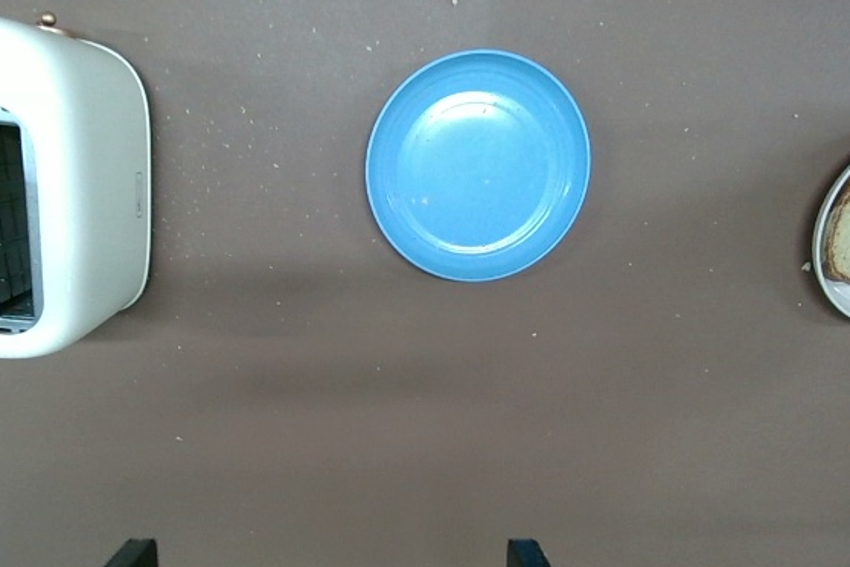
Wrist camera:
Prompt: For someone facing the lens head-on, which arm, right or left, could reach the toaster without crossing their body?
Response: right

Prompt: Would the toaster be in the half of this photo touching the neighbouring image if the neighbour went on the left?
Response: yes

